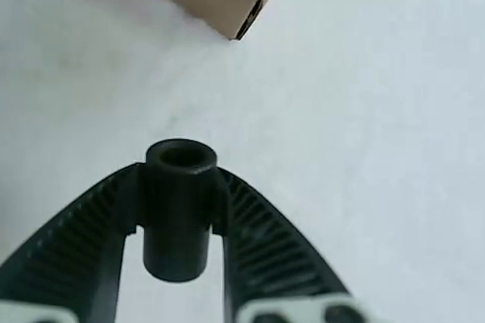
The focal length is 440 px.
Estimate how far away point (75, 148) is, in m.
0.218
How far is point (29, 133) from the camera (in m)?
0.217
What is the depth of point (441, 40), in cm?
24.3
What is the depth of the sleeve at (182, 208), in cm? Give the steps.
Actual size: about 4.4 cm
Endpoints: (179, 282), (185, 139)
Size in the image = sqrt((185 - 179)^2 + (282 - 139)^2) = 143 px
Depth = focal length * actual size / size in the image = 440 * 4.4 / 143 = 13.5 cm
